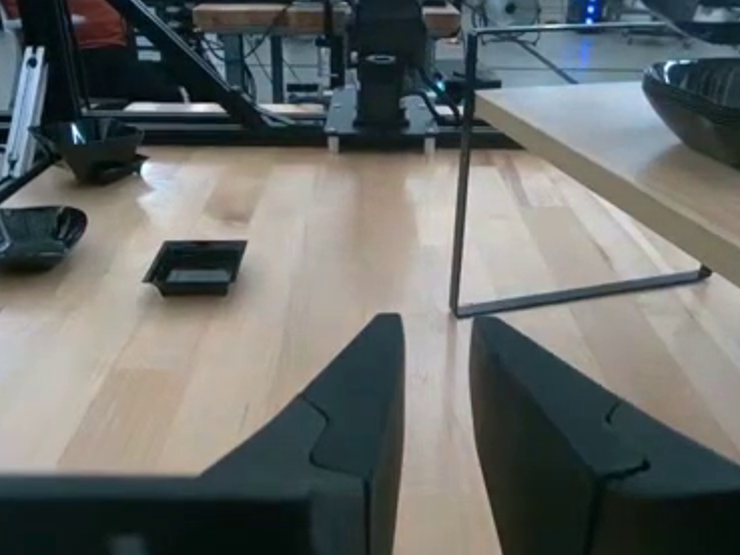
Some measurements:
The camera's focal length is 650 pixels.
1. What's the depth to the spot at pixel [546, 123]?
~13.3 inches
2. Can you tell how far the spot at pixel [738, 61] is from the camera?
~11.3 inches
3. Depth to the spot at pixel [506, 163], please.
~29.1 inches
